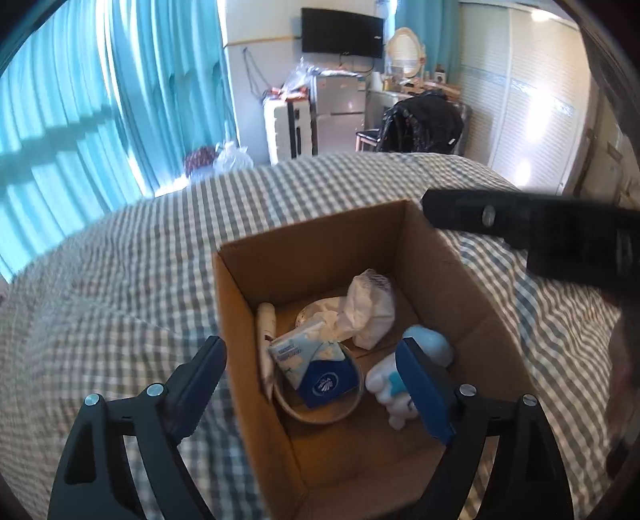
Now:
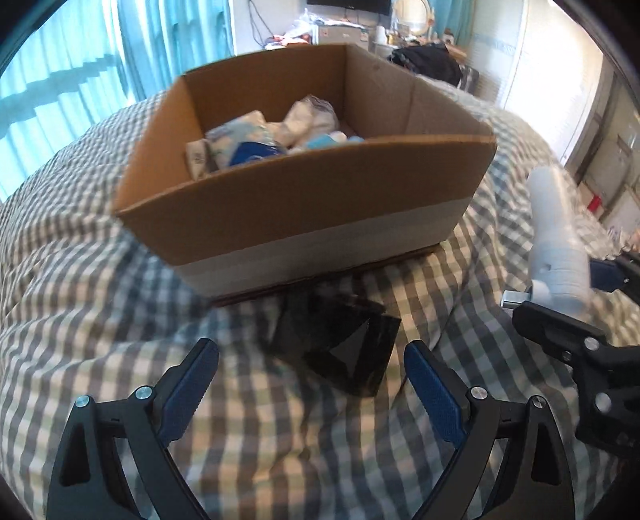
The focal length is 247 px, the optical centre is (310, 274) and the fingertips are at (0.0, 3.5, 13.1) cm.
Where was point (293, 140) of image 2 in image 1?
[355, 333]
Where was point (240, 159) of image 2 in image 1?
[313, 379]
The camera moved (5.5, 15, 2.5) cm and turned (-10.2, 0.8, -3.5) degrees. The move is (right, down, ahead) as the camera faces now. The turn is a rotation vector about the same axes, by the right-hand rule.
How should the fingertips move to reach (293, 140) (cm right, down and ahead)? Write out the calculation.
Match in image 1: (355, 333)
Lens distortion: too large to triangulate
Depth by eye ≈ 21.5 cm
Right of the camera ≈ -1.7 cm
Down from the camera ≈ -13.1 cm
Offset = (right, down, depth) − fingertips = (-1.7, -13.1, 21.5) − (0.0, 3.5, 13.1) = (-1.7, -16.6, 8.4) cm
Between the fingers? no
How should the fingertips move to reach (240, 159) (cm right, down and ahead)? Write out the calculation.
Match in image 1: (313, 379)
Lens distortion: too large to triangulate
Depth by eye ≈ 18.9 cm
Right of the camera ≈ -6.0 cm
Down from the camera ≈ -9.8 cm
Offset = (right, down, depth) − fingertips = (-6.0, -9.8, 18.9) − (0.0, 3.5, 13.1) = (-6.0, -13.3, 5.8) cm
Between the fingers? no
